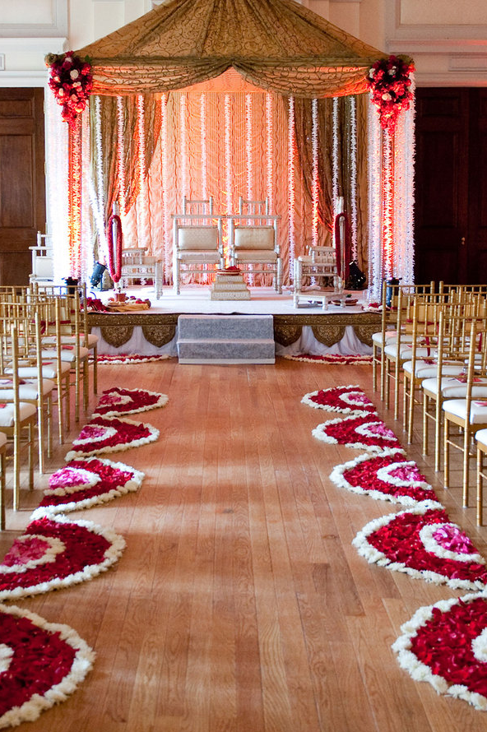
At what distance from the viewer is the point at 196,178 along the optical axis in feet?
40.0

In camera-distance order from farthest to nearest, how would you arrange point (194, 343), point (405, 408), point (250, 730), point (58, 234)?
1. point (58, 234)
2. point (194, 343)
3. point (405, 408)
4. point (250, 730)

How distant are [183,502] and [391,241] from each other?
7.09m

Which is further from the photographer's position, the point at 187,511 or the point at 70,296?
the point at 70,296

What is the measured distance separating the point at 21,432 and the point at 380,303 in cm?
581

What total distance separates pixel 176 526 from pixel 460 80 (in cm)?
881

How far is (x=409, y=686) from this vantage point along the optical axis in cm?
327

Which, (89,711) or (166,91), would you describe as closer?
(89,711)

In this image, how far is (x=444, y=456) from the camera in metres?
5.57

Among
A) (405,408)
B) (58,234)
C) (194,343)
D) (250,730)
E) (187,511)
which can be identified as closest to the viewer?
(250,730)

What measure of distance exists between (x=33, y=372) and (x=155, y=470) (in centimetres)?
110

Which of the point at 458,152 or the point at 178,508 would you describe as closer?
the point at 178,508

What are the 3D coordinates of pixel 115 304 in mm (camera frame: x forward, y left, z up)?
(10191, 1281, 620)

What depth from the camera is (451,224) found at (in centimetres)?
1239

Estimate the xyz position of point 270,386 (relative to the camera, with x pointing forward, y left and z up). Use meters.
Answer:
(8.37, -0.22, -0.16)

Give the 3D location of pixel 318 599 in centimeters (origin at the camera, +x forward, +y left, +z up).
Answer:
(394, -28, -88)

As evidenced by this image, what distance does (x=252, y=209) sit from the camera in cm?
1220

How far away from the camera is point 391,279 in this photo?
10560 millimetres

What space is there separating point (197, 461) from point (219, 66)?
5180mm

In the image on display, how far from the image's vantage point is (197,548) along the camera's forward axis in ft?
14.7

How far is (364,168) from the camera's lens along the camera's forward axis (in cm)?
1196

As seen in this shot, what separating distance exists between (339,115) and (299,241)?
1564 mm

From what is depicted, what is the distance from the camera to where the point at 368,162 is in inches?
466
